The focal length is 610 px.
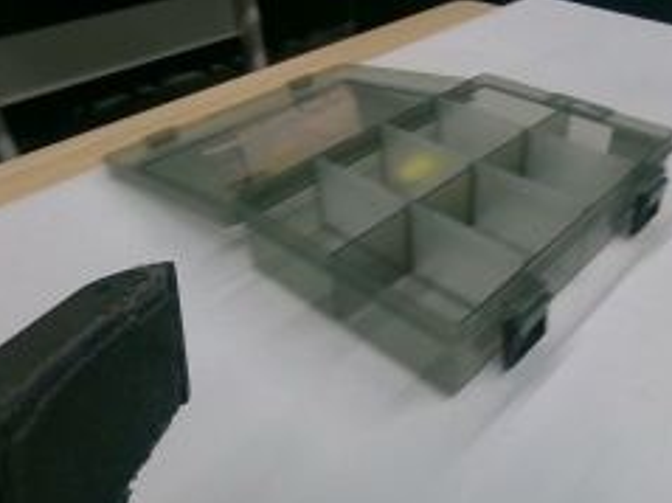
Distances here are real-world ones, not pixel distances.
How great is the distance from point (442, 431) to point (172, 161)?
251 mm

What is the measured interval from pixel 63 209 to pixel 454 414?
25.1cm

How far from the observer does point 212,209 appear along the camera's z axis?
12.51 inches

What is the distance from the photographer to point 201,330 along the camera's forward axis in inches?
11.10

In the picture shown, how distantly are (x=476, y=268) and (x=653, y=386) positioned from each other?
0.087m

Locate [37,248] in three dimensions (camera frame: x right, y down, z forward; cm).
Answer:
(-15.1, -0.2, 33.9)

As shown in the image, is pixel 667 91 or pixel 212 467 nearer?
pixel 212 467

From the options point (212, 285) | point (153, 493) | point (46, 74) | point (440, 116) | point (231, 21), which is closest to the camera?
point (153, 493)

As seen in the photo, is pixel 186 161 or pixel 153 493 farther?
pixel 186 161

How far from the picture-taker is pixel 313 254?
0.252 meters

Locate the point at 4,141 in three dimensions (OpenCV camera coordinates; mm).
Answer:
(-782, -263, 1583)

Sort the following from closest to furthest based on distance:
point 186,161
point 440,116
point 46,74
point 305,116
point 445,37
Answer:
1. point 440,116
2. point 186,161
3. point 305,116
4. point 445,37
5. point 46,74

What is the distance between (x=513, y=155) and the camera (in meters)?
0.320

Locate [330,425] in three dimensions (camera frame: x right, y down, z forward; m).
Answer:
(-0.001, 0.066, 0.235)

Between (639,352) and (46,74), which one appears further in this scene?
(46,74)

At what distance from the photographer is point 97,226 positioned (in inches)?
13.76

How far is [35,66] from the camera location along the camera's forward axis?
164.7 cm

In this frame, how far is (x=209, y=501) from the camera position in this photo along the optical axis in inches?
8.51

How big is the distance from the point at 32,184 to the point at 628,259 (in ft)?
1.129

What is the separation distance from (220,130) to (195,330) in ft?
0.594

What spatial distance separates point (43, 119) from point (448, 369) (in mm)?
1962

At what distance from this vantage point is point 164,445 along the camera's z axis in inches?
9.28

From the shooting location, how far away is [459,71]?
49.6 centimetres
